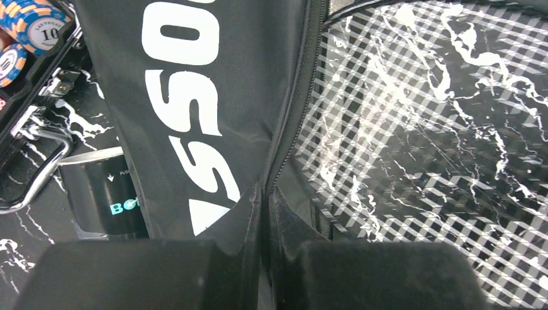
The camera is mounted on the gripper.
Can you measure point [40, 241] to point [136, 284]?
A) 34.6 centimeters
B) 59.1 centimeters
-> A) 34.6 centimeters
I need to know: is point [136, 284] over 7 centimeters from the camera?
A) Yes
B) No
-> B) No
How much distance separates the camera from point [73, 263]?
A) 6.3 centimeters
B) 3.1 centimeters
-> B) 3.1 centimeters
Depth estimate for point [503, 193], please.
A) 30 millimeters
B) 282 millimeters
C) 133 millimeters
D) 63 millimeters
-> B) 282 millimeters
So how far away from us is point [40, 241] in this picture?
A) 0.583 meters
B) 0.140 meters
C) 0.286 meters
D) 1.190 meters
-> C) 0.286 meters
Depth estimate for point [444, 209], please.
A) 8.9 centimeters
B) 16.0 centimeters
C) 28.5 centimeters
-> C) 28.5 centimeters
